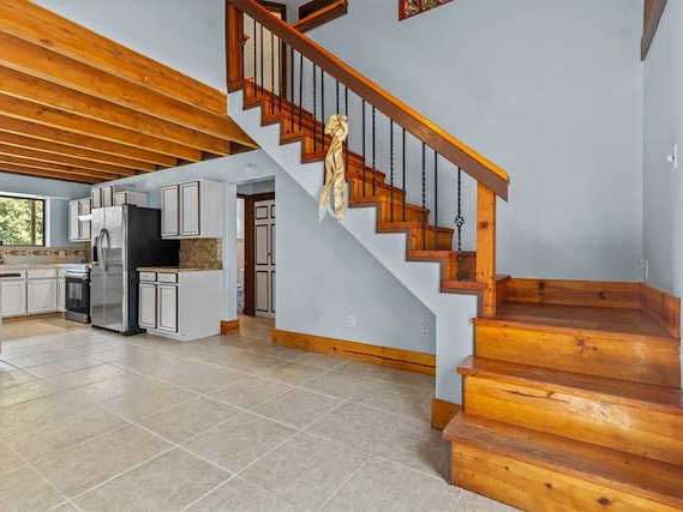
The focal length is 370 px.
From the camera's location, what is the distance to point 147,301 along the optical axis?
488 centimetres

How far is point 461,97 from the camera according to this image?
3.24 m

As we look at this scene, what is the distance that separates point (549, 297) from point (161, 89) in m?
3.61

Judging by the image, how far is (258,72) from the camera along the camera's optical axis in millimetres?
5323

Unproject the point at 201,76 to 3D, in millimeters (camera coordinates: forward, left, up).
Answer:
(3415, 1287, 1657)

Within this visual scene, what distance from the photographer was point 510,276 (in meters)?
2.96

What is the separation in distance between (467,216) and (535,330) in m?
1.44

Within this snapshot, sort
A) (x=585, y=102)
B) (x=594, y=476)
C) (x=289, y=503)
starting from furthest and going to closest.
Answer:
1. (x=585, y=102)
2. (x=289, y=503)
3. (x=594, y=476)

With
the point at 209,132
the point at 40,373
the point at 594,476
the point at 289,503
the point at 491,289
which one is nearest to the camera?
the point at 594,476

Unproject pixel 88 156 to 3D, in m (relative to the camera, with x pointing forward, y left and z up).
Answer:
(5.12, 3.45, 1.36)

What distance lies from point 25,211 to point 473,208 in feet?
25.2

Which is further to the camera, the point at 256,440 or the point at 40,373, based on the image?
the point at 40,373

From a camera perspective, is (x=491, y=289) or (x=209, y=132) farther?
(x=209, y=132)

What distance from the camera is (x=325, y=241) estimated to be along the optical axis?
13.1 feet

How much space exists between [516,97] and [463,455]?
107 inches

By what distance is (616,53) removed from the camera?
2610mm

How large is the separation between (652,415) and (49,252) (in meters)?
8.63

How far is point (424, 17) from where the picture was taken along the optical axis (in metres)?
3.47

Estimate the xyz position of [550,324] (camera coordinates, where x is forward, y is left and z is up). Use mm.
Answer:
(1957, -1139, -372)

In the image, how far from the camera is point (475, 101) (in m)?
3.17

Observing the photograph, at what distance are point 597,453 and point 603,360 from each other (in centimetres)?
46

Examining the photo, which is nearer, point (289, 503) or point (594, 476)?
point (594, 476)

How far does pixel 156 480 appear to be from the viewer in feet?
5.96
